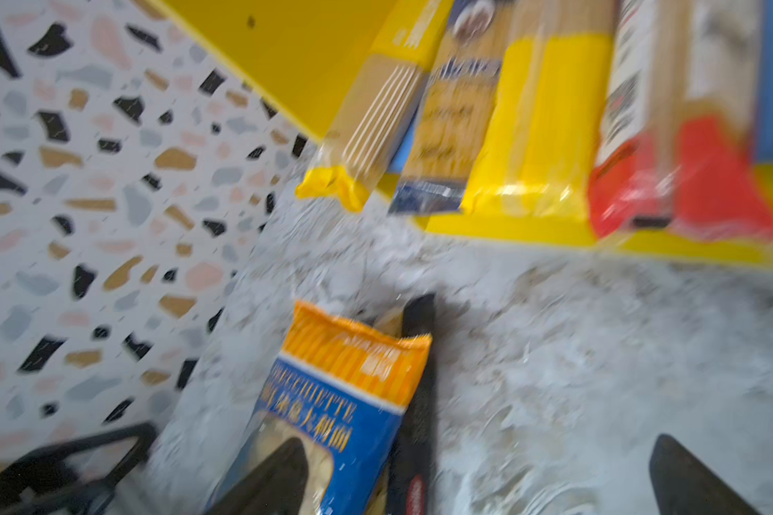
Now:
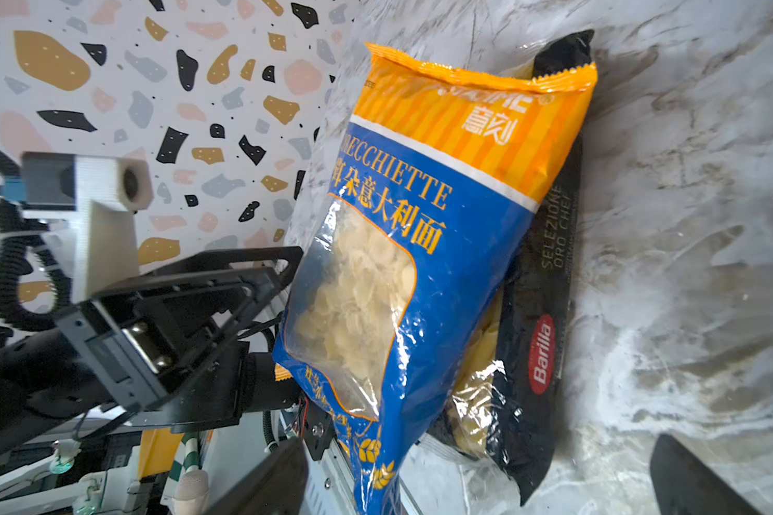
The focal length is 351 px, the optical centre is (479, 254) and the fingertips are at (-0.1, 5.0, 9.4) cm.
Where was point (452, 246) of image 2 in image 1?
[355, 445]
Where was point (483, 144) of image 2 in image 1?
[372, 380]
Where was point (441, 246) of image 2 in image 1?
[348, 446]
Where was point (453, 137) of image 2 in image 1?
[355, 375]
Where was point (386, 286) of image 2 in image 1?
[308, 477]
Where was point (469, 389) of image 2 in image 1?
out of view
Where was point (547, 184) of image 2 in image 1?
[410, 397]
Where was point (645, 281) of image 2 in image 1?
[472, 441]
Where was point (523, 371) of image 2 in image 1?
out of view
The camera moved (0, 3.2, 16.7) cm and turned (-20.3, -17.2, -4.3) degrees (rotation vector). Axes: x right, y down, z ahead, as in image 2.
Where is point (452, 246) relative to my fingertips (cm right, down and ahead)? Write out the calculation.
Same point in image 1: (355, 445)
Lens distortion: small, but non-square pixels can throw off triangulation
Depth ≈ 16.5 cm
Right of the camera = (x − centre x) × depth ÷ focal length = (452 − 479) × 16.5 ÷ 351 = -1.3 cm
Down from the camera = (y − centre y) × depth ÷ focal length = (246 − 254) × 16.5 ÷ 351 = -0.4 cm
Offset = (right, down, depth) − fingertips = (-1.3, -0.4, 16.5) − (-0.1, 5.0, 9.4) = (-1.2, -5.4, 7.1) cm
Is that point where the fingertips would close? no
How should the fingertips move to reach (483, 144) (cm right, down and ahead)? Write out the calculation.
Same point in image 1: (372, 380)
Lens distortion: small, but non-square pixels can throw off triangulation
Depth ≈ 16.5 cm
Right of the camera ≈ 0.2 cm
Down from the camera ≈ -4.9 cm
Offset = (right, down, depth) − fingertips = (0.2, -4.9, 16.5) − (-0.1, 5.0, 9.4) = (0.3, -9.9, 7.1) cm
Is that point where the fingertips would close? no
